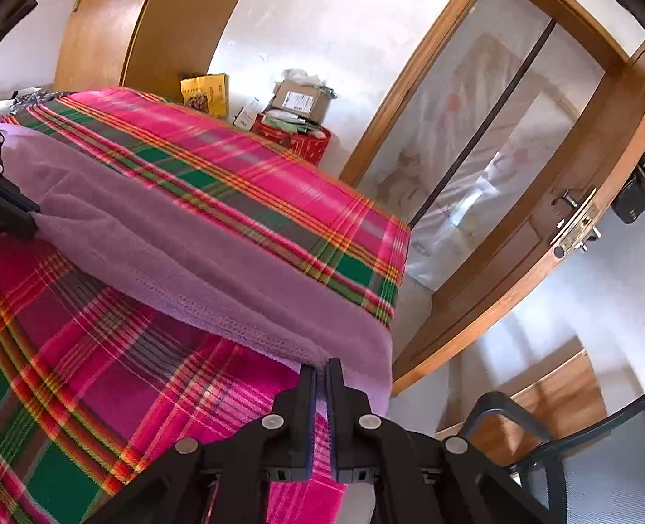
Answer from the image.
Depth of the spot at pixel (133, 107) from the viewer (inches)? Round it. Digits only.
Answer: 14
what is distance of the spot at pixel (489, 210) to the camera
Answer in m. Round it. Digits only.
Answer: 1.36
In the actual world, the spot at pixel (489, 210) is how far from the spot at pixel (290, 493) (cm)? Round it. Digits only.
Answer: 163
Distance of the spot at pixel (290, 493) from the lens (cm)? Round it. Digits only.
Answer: 11
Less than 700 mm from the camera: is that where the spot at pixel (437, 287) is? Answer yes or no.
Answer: No
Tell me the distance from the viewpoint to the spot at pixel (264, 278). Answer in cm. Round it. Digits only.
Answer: 21
